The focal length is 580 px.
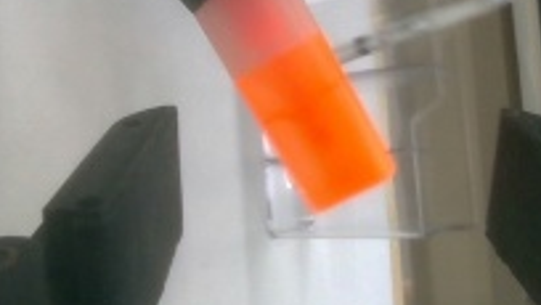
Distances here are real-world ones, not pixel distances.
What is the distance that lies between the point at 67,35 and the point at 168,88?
0.057m

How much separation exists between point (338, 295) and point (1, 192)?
0.271 metres

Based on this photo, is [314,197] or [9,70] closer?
[314,197]

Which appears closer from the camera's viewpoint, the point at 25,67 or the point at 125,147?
the point at 125,147

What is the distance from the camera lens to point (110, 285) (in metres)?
0.072

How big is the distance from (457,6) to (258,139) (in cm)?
13.4

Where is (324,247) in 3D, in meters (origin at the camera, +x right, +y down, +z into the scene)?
(0.036, 0.062, 0.387)

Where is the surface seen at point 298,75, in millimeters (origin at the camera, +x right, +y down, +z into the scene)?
(7, -18, 135)

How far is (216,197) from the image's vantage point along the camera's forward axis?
0.921 feet

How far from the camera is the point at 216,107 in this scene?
285 millimetres

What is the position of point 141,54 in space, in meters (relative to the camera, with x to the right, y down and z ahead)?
(-0.054, -0.041, 0.241)

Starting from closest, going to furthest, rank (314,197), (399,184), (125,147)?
1. (125,147)
2. (314,197)
3. (399,184)

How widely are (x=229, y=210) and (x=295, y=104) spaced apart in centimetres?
16.1

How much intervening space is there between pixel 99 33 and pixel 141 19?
26mm

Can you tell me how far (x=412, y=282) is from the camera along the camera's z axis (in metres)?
1.803

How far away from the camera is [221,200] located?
285mm

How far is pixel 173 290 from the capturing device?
25.0 centimetres

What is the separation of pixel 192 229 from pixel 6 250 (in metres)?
0.198

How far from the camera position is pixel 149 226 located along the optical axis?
0.085 metres

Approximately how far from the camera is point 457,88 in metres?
0.331

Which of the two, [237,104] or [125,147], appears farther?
[237,104]

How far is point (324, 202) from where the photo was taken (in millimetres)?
146

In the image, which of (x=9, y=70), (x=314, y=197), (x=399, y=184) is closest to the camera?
(x=314, y=197)
